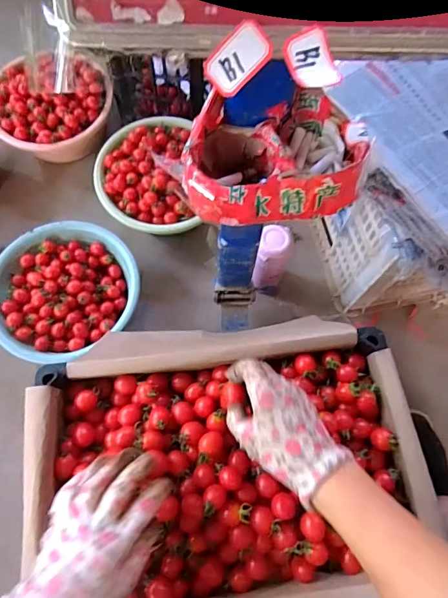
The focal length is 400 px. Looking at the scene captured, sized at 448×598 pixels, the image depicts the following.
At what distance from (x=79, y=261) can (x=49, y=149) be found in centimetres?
25.0

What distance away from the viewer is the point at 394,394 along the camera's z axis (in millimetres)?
458

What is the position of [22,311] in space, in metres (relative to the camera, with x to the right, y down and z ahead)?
(-0.353, 0.022, 0.699)

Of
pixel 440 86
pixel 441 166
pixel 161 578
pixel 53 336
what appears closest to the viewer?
pixel 161 578

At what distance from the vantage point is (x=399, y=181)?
0.499 meters

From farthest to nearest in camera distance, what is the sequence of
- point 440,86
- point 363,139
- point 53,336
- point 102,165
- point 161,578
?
point 102,165
point 53,336
point 440,86
point 161,578
point 363,139

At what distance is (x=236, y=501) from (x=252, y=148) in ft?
1.154

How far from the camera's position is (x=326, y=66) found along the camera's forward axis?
0.740 feet

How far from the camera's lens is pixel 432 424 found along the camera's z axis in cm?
70.8

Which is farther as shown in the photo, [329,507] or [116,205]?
[116,205]

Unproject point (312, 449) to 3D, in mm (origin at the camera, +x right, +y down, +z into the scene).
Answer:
(77, 131, 349)

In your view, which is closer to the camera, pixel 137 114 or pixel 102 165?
pixel 102 165

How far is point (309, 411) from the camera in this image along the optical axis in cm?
37.8

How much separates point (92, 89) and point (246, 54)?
72.6cm

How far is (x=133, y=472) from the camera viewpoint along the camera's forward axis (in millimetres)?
372

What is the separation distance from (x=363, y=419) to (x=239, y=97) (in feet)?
1.225

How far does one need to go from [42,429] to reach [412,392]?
62.3 centimetres

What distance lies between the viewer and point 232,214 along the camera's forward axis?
0.326 m

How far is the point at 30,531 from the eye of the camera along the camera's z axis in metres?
0.405

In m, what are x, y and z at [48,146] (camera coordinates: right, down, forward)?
(-0.349, -0.303, 0.793)

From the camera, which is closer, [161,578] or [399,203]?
[161,578]

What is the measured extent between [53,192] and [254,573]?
31.27 inches

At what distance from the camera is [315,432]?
362 millimetres
